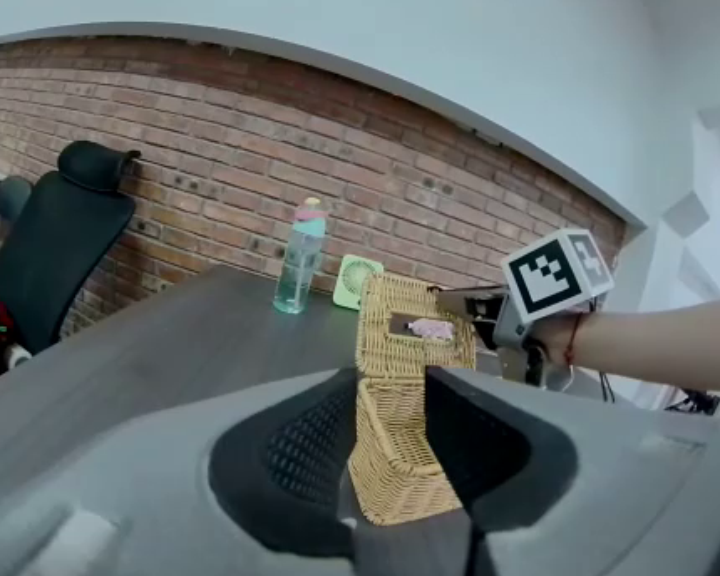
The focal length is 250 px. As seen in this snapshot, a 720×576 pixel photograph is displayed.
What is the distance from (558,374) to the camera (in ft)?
0.71

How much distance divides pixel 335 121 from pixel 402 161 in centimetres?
25.2

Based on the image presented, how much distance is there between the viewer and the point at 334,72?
2.094 ft

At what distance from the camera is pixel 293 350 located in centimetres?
47.0

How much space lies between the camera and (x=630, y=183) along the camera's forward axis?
26.21 inches

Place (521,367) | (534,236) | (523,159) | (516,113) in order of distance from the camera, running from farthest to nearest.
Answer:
(534,236) → (523,159) → (516,113) → (521,367)

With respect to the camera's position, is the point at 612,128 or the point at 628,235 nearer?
the point at 612,128

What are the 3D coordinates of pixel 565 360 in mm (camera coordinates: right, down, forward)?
(195, 80, 199)

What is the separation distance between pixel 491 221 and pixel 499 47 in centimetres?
62.1

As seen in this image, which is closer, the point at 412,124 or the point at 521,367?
the point at 521,367

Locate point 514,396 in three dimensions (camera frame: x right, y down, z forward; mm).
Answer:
(54, 41, 80)

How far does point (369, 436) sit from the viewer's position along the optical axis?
0.758 ft

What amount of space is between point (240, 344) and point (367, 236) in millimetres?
506

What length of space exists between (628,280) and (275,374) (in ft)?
5.01

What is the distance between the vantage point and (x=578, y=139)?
60.8 centimetres

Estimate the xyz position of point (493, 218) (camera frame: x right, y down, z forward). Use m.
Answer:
(0.482, -0.245, 0.810)

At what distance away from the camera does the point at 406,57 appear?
0.53 m

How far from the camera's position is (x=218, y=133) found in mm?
676

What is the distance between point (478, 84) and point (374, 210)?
520mm

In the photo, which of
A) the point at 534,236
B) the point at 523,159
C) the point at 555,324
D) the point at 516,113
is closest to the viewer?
the point at 555,324

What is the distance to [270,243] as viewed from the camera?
784 mm

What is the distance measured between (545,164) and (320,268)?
2.938 ft

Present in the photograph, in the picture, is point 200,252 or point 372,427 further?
point 200,252
